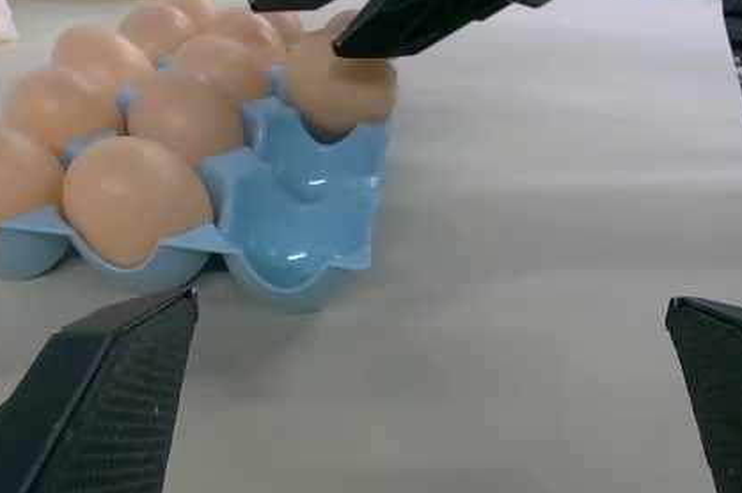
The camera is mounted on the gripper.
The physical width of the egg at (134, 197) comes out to 1.4 inches.
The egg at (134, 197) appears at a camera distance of 7.7 inches.
